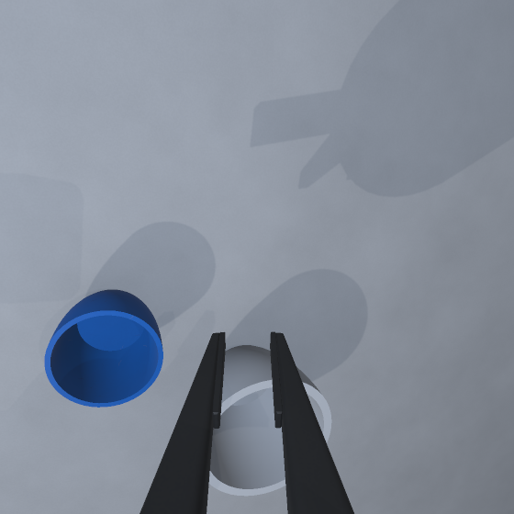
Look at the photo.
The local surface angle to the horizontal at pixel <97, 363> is 76 degrees.
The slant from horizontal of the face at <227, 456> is 81 degrees.
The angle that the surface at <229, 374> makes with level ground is 83 degrees.
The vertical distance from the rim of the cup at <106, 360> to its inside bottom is 3.6 cm.
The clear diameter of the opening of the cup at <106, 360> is 4.4 cm.
